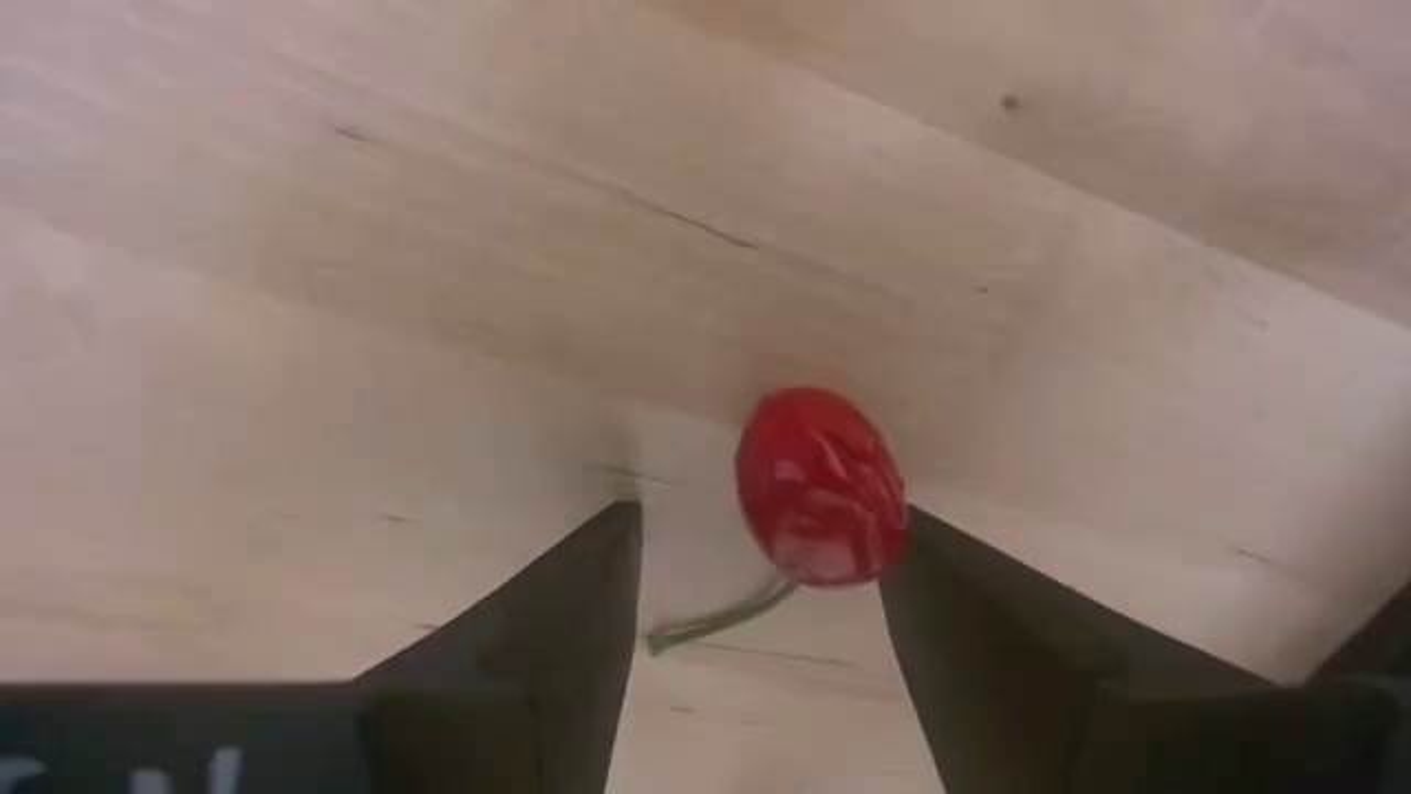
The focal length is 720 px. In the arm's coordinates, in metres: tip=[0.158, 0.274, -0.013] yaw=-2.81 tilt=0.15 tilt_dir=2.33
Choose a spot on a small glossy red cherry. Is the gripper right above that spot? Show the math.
Small glossy red cherry: at (821, 486)
Where the gripper would land: (769, 523)
Gap right in the image ~ 0.004 m
Gap up in the image ~ 0.017 m
Image right, in the arm's axes = (cos(yaw), sin(yaw)) = (cos(-2.81), sin(-2.81)) = (-0.946, -0.326)
Image up, in the arm's axes = (-sin(yaw), cos(yaw)) = (0.326, -0.946)
Move = gap right * image right + gap up * image up = 0.004 * (-0.946, -0.326) + 0.017 * (0.326, -0.946) = (0.002, -0.017) m
Target = tip + move = (0.158, 0.274) + (0.002, -0.017) = (0.160, 0.257) m
Length of the move = sqrt(0.002**2 + (-0.017)**2) = 0.017 m
Lined up (within 0.02 m)? 0.017 < 0.02, so yes
